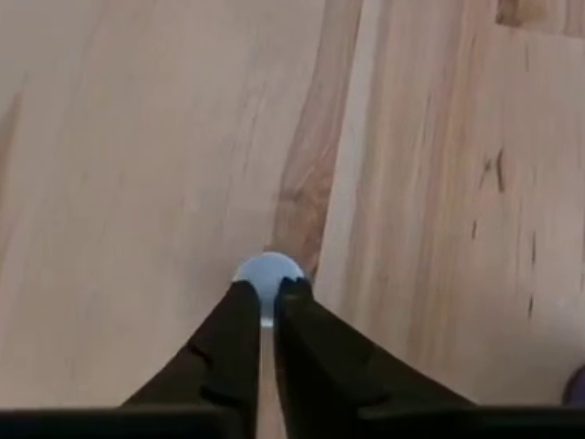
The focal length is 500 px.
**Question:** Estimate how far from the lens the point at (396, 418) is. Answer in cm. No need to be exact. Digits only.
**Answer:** 5

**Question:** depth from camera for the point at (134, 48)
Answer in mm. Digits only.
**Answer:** 157

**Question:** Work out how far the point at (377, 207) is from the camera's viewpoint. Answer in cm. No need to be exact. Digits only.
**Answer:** 16

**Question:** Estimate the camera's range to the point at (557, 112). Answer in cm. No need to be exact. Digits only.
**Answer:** 17

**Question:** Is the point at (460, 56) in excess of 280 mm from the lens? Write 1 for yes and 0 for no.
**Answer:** 0

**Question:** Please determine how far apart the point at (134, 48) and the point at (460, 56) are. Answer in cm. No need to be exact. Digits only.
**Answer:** 10

